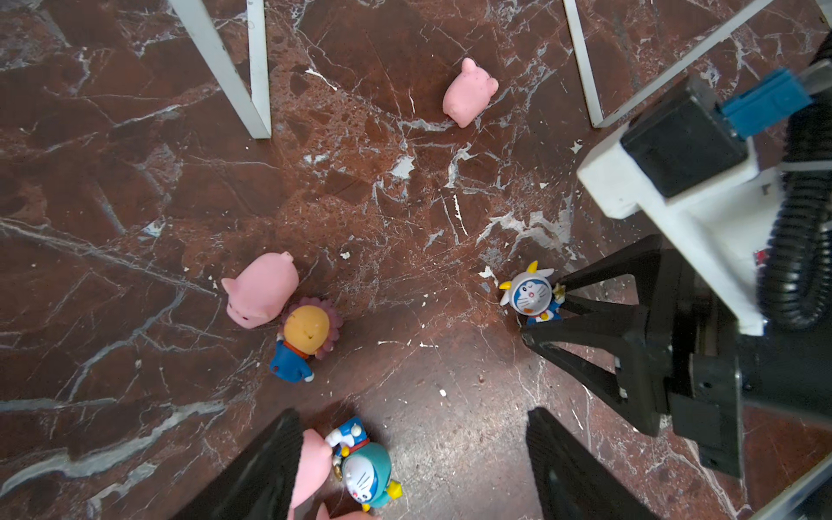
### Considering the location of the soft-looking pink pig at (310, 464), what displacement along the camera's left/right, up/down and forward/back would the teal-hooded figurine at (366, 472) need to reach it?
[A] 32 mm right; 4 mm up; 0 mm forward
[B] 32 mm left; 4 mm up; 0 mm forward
B

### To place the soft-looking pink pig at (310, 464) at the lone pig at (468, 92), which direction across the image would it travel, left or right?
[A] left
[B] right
B

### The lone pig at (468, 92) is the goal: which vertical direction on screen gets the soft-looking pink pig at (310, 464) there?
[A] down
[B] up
B

